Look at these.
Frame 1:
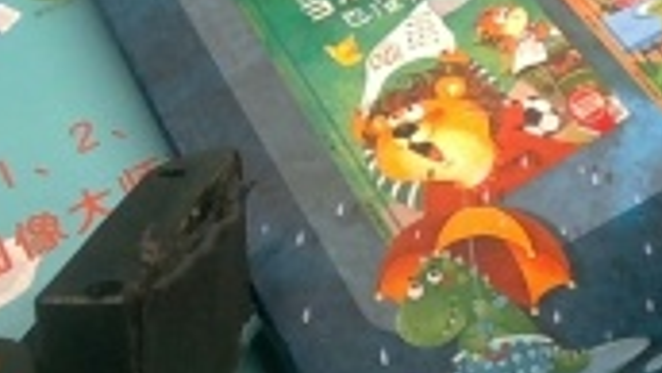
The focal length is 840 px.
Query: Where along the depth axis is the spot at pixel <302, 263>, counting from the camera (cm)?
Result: About 13 cm.
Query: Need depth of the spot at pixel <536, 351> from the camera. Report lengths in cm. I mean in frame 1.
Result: About 12 cm.
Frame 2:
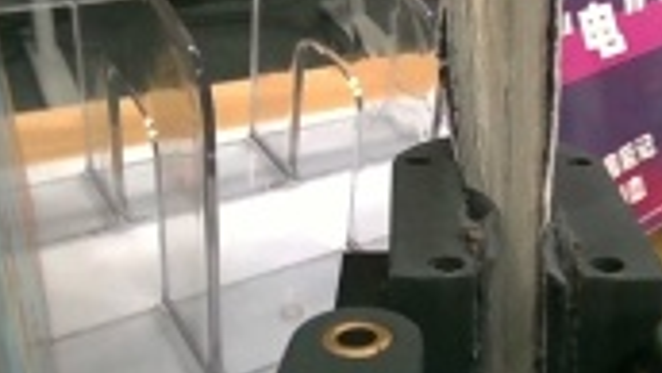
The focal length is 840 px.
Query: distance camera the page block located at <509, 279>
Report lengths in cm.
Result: About 9 cm.
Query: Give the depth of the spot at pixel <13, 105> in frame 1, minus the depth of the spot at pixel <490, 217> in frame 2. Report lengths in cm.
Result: 7 cm.
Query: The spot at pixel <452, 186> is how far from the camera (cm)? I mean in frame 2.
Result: About 10 cm.
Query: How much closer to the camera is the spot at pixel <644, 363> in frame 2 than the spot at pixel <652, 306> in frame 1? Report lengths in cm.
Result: 4 cm.
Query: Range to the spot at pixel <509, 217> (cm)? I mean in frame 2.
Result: About 9 cm.
